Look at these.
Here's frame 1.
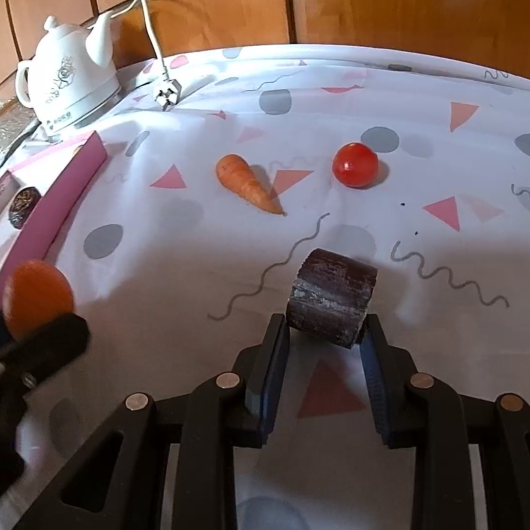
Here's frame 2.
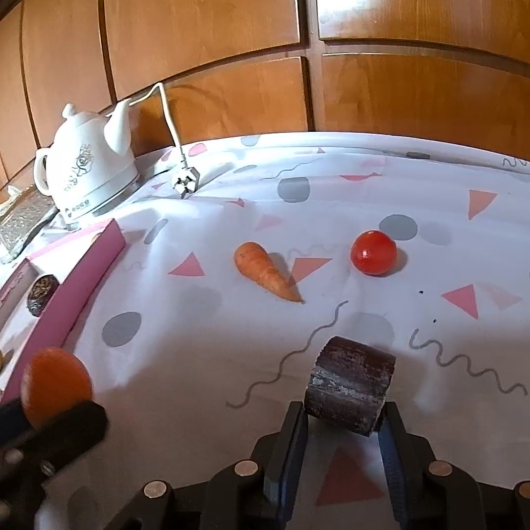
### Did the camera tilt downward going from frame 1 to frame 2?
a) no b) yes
a

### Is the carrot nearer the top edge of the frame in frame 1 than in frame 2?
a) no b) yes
b

